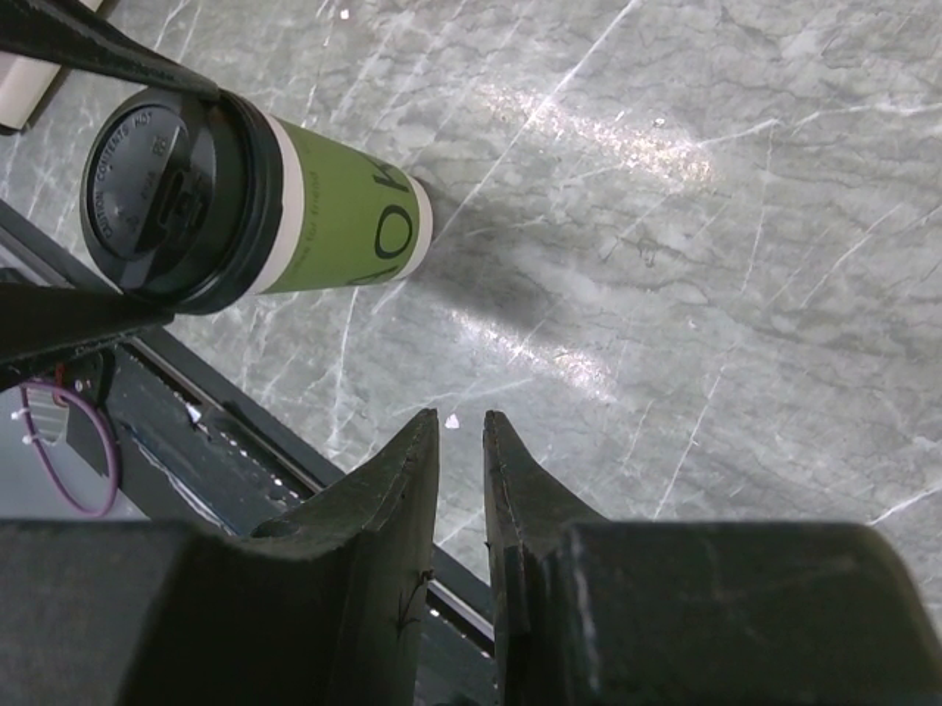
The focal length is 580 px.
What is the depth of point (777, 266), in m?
0.234
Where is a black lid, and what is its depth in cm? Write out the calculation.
Location: (181, 184)
Opposite edges: (174, 309), (187, 96)
Apparent size = sqrt((187 - 174)**2 + (309 - 96)**2) = 213 px
Physical size ~ 7.7 cm
Distance = focal length * physical size / apparent size = 580 * 7.7 / 213 = 21.0 cm
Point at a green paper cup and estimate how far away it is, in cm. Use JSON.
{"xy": [221, 202], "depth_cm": 19.7}
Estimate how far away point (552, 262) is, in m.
0.283
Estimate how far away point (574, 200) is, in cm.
27.5
